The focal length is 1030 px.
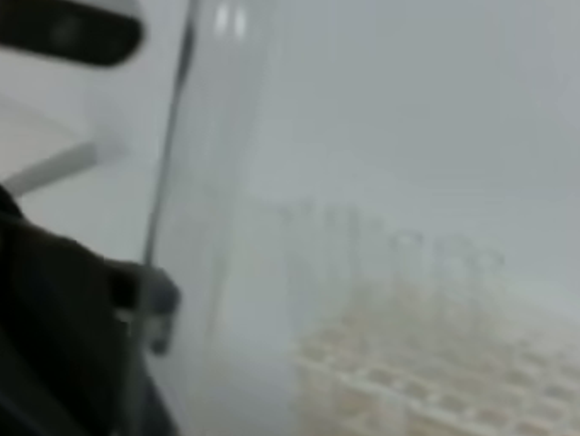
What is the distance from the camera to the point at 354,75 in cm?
70.0

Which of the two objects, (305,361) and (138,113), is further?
(138,113)

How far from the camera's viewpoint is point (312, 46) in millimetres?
713

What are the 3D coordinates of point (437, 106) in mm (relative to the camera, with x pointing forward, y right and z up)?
(668, 94, 71)

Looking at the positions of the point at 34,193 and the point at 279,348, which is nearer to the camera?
the point at 279,348

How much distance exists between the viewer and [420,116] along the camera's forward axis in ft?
2.229

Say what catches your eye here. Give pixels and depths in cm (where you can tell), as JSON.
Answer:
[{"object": "rack", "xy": [541, 418], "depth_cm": 49.5}, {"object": "test tube", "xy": [203, 189]}]

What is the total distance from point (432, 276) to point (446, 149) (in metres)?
0.167

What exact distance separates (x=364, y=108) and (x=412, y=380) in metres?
0.250

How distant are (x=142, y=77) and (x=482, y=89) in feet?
0.973

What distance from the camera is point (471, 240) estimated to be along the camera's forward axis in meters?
0.682

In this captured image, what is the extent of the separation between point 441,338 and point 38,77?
51.3 cm

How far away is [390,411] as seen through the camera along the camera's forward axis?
0.500 meters

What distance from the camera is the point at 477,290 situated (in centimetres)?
54.0

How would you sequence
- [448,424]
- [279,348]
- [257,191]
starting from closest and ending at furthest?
[448,424] < [279,348] < [257,191]

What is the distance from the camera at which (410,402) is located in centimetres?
49.5

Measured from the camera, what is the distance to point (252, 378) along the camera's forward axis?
0.602 metres

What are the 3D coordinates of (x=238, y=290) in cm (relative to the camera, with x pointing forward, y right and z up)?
(68.5, -3.4, -4.8)
